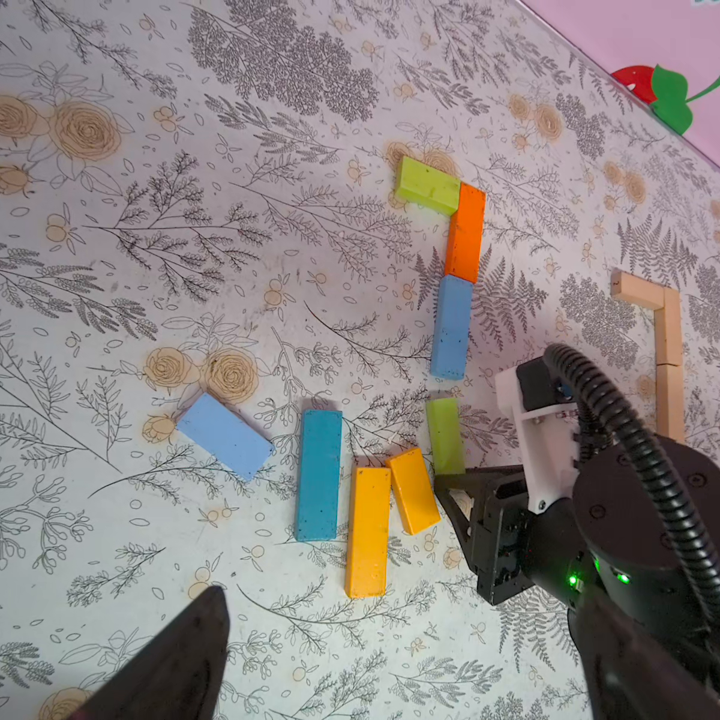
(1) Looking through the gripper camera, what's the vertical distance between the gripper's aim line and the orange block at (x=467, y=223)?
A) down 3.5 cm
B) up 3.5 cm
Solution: B
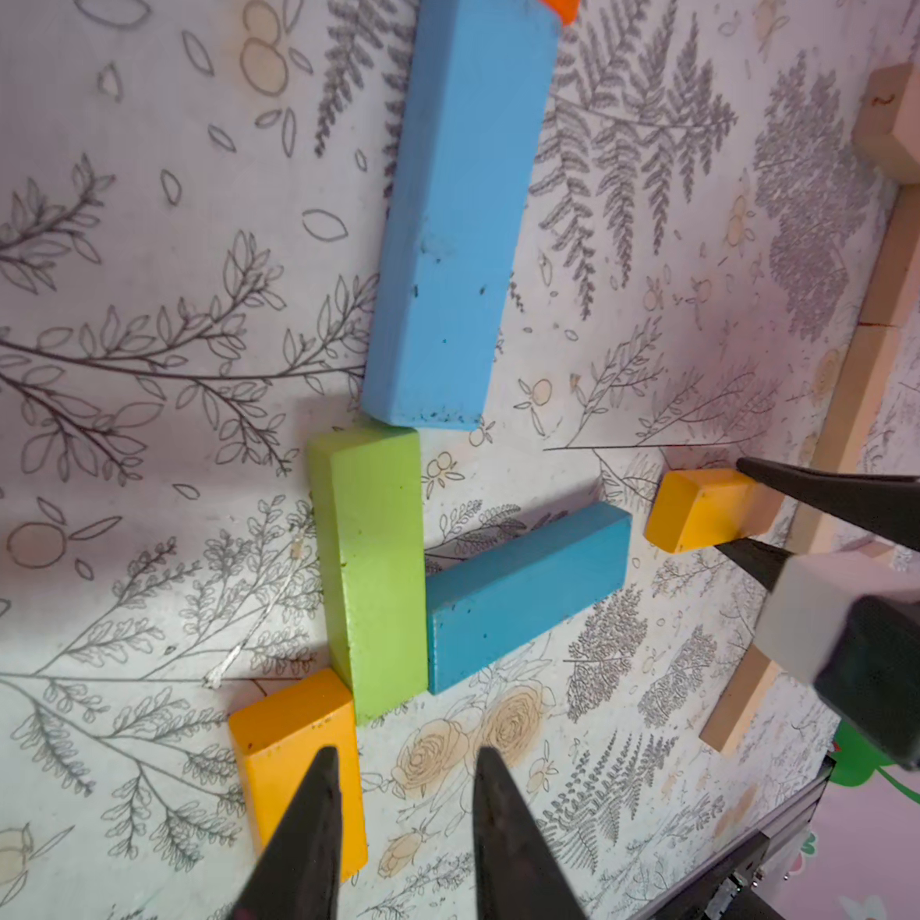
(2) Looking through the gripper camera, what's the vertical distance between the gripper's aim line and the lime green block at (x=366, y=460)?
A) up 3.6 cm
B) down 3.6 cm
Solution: A
